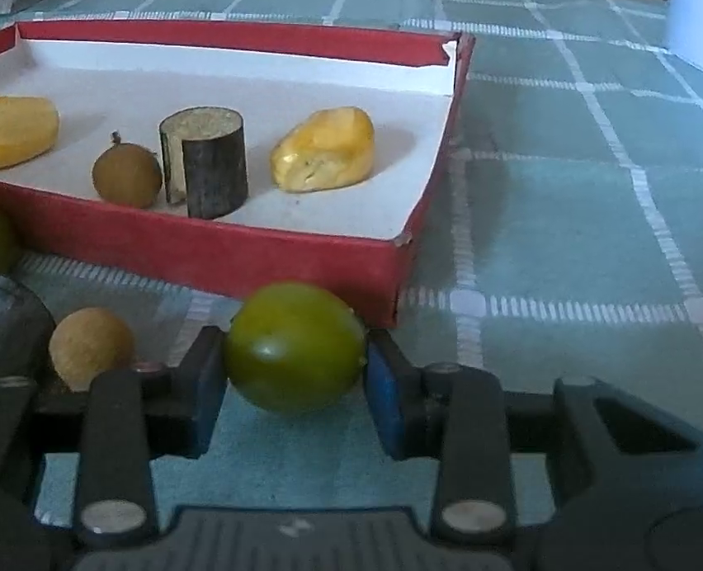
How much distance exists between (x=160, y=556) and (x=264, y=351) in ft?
0.26

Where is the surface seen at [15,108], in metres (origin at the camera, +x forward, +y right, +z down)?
(0.264, -0.167, -0.084)

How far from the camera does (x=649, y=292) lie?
215 mm

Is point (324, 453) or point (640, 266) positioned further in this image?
point (640, 266)

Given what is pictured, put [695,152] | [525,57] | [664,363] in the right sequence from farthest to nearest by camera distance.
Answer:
[525,57]
[695,152]
[664,363]

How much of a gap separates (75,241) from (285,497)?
0.12m

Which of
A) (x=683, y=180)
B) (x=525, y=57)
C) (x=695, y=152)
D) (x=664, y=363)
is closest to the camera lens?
(x=664, y=363)

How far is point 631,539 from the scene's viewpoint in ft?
0.18

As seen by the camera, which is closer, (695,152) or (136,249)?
(136,249)

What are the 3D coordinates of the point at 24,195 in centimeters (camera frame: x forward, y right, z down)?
(19.9, -11.8, -3.0)

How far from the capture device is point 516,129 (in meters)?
0.32

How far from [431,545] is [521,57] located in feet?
1.34

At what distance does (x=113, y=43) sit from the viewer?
0.36 meters

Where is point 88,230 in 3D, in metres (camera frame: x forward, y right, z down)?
(0.203, -0.092, -0.018)

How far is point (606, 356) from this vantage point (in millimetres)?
192

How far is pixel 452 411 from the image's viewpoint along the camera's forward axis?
0.287 feet

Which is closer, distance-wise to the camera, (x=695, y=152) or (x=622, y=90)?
(x=695, y=152)

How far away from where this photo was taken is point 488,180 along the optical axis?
275mm

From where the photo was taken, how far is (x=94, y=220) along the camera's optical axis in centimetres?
19.8

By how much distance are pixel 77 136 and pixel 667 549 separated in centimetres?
31.6

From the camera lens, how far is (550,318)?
20.6cm

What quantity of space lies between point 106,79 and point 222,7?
0.18 metres

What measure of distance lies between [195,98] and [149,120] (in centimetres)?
3.4
